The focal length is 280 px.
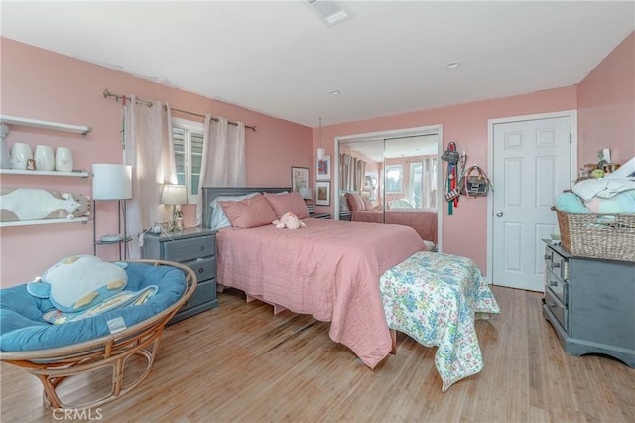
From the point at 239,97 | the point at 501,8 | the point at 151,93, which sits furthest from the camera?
the point at 239,97

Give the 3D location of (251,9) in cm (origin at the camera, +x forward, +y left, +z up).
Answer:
(185, 43, 132)

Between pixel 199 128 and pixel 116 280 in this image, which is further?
pixel 199 128

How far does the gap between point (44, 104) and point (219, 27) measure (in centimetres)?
165

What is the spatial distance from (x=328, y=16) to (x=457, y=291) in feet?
6.68

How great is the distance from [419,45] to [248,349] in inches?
109

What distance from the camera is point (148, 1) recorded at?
1776 mm

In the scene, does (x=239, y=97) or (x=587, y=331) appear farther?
(x=239, y=97)

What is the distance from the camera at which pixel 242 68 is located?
2729 millimetres

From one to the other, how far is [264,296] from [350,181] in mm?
2870

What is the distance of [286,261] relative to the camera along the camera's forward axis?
2.58 metres

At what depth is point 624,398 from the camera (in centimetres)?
163

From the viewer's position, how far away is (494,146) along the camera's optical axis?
3.64m

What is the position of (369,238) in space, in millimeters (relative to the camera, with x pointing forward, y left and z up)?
(2514, -462, -242)

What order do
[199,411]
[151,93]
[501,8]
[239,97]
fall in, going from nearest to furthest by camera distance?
1. [199,411]
2. [501,8]
3. [151,93]
4. [239,97]

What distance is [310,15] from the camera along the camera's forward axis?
1916 mm

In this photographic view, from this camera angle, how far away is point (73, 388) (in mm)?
1731

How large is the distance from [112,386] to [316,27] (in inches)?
105

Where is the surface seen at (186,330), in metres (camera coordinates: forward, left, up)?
(2.47, 1.14, -1.03)

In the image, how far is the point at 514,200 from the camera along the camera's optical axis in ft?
11.6

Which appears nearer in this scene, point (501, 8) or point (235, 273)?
point (501, 8)

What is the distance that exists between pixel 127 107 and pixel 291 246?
214cm

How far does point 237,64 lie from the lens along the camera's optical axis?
8.67ft
